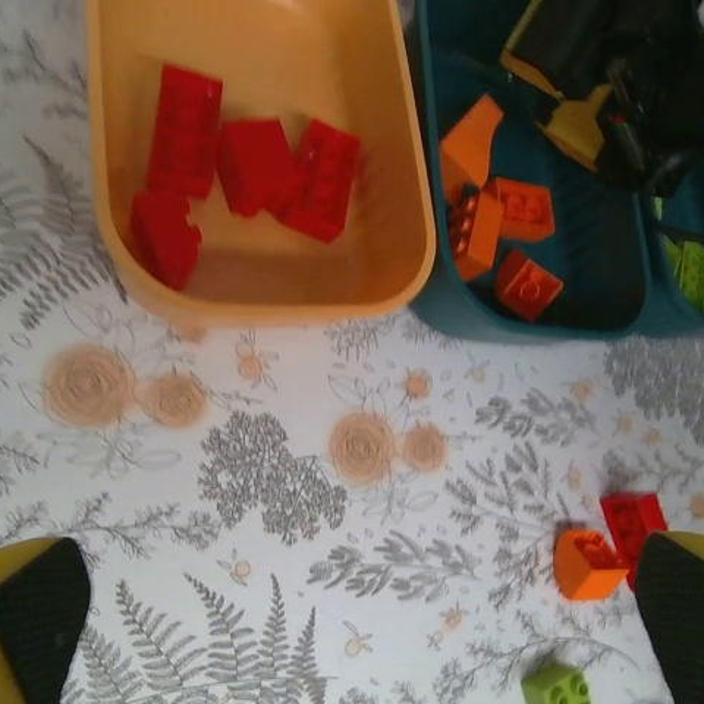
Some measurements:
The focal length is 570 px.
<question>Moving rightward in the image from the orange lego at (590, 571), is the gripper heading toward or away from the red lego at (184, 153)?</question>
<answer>away from</answer>
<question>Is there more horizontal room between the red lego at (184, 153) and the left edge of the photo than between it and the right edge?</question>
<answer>no</answer>
